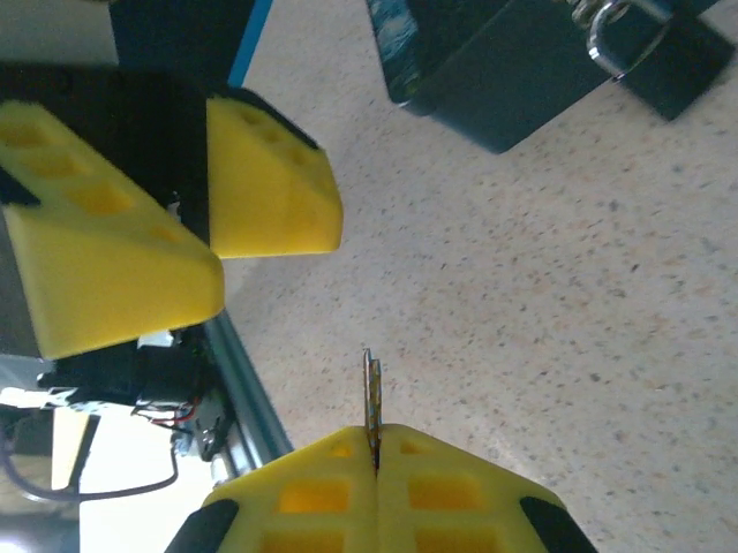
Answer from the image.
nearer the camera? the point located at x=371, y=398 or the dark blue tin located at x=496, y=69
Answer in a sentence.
Pretty sure it's the point located at x=371, y=398.
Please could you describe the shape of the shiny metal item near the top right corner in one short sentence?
It is a rounded loop, like a ring.
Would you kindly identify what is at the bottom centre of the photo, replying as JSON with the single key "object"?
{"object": "yellow gripper fingers"}
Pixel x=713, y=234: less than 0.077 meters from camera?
No
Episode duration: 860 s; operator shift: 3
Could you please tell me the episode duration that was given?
860 s
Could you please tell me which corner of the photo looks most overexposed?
The bottom left corner
